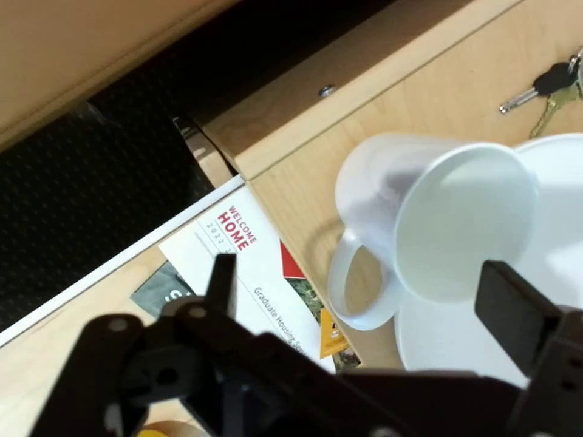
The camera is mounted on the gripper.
Could you work out the distance between the spot at 300,397 and the spot at 54,30? (in centimeters) Round it.
Looks like 29 cm.
What depth would a depth sensor at the camera report for the spot at 511,312? (in centimeters) Round it.
Roughly 14 cm from the viewpoint.
How much distance separates the camera from the spot at 520,408? (in centimeters) Round it.
About 8 cm from the camera.
For this image, is the camera closer to the spot at 99,123 or not, when compared with the spot at 300,397? (yes/no)
no
The spot at 54,30 — depth? (in centimeters) Round it.
Approximately 27 cm.
ok so the spot at 65,106 and the spot at 221,144, which one is further away from the camera in this shot
The spot at 221,144 lies farther out.
How distant is the spot at 511,312 from the spot at 221,144? (in centimeters) Round it.
Roughly 25 cm in a straight line.
Please give distance of the spot at 65,106 from the spot at 520,408. (in centimeters) Round it.
31 cm or so.
